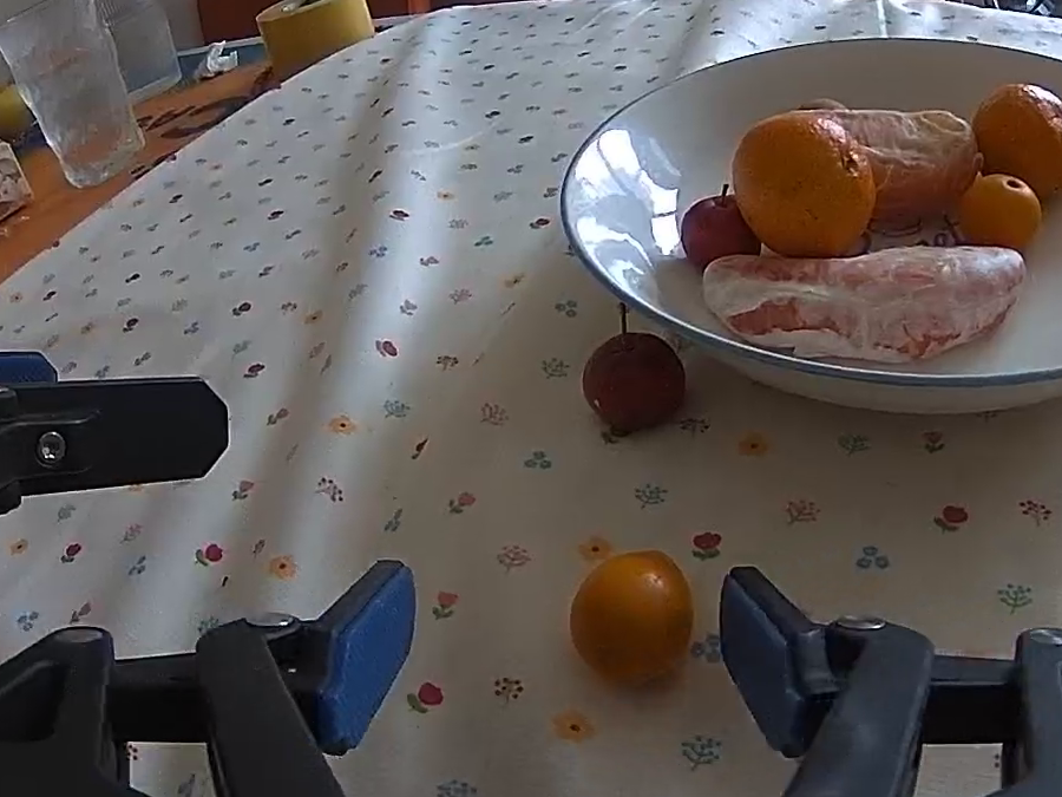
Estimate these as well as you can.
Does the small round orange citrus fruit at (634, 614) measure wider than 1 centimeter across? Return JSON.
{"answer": true}
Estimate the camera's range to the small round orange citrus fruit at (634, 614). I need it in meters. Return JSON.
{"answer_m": 0.163}
